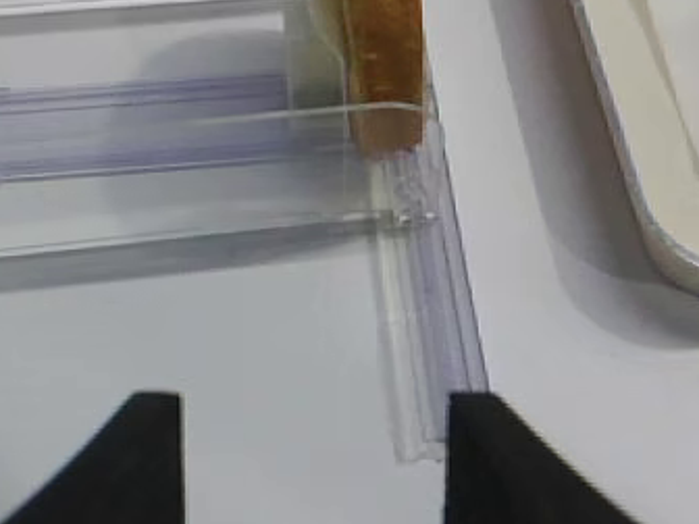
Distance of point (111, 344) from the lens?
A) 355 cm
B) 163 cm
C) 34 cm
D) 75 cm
C) 34 cm
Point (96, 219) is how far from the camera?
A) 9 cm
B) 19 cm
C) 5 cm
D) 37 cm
D) 37 cm
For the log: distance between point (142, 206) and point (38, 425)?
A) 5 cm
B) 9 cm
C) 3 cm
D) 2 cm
B) 9 cm
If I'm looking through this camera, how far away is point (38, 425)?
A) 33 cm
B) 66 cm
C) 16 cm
A) 33 cm
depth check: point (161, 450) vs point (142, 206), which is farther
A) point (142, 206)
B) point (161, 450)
A) point (142, 206)
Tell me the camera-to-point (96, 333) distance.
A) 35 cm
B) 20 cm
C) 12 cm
A) 35 cm
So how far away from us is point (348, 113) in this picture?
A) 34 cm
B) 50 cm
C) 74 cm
A) 34 cm
